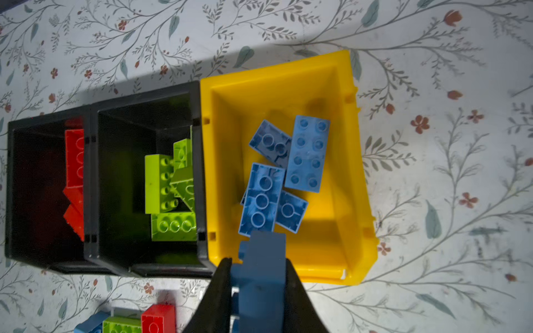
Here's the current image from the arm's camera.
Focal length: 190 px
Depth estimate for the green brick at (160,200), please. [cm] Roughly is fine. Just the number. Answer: 21
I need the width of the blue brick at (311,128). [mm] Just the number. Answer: 31
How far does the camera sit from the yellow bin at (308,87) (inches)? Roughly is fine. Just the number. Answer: 7
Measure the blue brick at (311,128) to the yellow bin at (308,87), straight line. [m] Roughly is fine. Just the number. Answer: 0.03
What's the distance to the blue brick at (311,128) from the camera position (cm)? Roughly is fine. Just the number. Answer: 17
